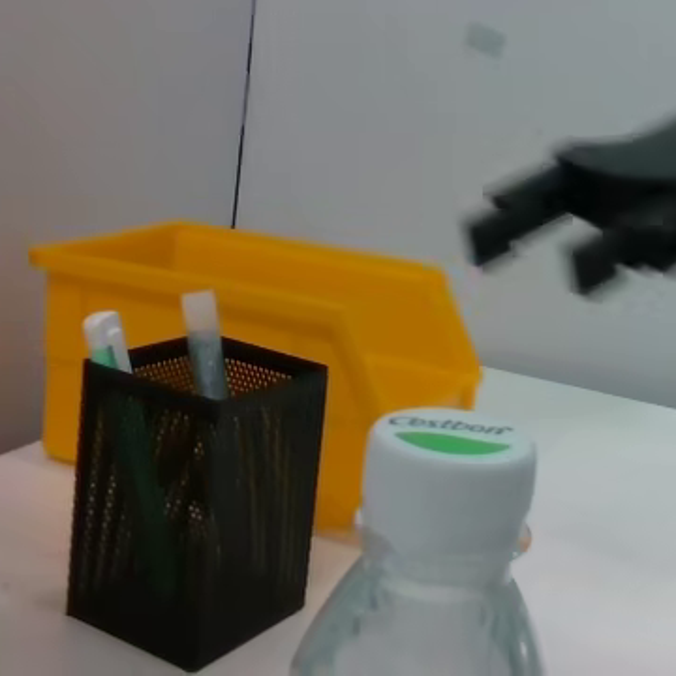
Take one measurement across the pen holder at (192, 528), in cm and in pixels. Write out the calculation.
Real size ≈ 9.7 cm
Edges: (75, 493), (313, 515)
Size in pixels = sqrt((313 - 75)^2 + (515 - 493)^2) = 239 px
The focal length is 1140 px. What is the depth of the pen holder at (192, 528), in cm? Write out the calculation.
Distance = focal length * real size / size in pixels = 1140 * 9.7 / 239 = 46.3 cm
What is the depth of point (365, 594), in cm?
20.5
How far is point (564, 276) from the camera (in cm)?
93.3
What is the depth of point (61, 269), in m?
0.60
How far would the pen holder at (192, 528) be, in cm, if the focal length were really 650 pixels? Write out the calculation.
Distance = focal length * real size / size in pixels = 650 * 9.7 / 239 = 26.4 cm
